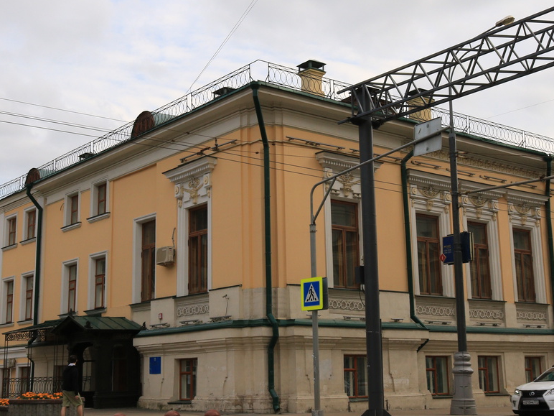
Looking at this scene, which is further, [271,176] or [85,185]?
[85,185]

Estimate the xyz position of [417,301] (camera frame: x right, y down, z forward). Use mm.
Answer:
(4581, 3045, 25664)

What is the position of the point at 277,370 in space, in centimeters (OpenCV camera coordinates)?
(1, 455, 2202)

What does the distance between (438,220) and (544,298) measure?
599cm

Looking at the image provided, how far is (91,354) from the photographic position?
26.6 meters

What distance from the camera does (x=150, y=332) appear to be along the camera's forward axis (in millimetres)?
25174

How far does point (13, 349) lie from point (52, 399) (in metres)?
16.7

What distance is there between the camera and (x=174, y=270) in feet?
82.6

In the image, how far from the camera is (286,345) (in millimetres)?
22041

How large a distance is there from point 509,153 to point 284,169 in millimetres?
10748

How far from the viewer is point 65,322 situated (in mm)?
25502

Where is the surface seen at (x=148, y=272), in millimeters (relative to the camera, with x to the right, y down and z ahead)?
(-4420, 2226, 26985)

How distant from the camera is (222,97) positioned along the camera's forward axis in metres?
23.3

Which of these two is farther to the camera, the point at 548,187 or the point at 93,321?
the point at 548,187

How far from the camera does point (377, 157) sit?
18616 millimetres

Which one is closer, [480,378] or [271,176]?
[271,176]

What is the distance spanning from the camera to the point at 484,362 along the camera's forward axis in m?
27.8

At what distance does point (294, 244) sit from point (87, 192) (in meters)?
11.5

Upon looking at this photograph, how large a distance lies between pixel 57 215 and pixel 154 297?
889 cm

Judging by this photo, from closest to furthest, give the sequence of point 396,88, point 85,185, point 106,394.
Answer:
point 396,88, point 106,394, point 85,185

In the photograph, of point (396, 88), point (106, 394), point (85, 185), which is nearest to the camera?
point (396, 88)

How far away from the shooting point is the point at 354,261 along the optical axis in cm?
2445

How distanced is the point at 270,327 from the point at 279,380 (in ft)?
5.03
